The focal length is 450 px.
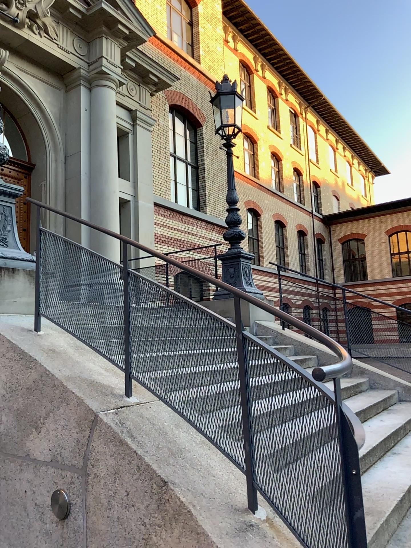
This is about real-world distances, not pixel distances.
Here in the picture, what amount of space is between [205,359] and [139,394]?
2.19ft

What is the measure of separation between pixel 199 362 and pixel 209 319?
0.24 m

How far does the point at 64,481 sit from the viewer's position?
8.59ft

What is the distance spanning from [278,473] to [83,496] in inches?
47.8

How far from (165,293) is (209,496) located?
109cm

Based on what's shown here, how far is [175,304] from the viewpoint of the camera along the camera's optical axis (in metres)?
2.54

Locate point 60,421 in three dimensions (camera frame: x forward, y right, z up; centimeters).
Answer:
(270, -86, -92)

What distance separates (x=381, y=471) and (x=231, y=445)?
1685mm

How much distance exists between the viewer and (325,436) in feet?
5.35

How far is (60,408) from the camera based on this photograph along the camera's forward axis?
8.93 ft

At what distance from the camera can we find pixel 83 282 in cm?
317

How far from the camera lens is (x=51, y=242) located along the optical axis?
11.3 feet

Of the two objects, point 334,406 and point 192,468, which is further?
point 192,468

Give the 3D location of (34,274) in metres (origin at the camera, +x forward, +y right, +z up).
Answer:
(3.42, -1.28, -0.04)

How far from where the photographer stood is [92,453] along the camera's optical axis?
8.12 feet

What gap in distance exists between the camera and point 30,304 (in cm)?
363

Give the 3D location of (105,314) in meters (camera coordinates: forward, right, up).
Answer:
(2.99, -0.66, -0.31)

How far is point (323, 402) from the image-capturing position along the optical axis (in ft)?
5.50

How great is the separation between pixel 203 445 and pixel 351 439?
1351 mm
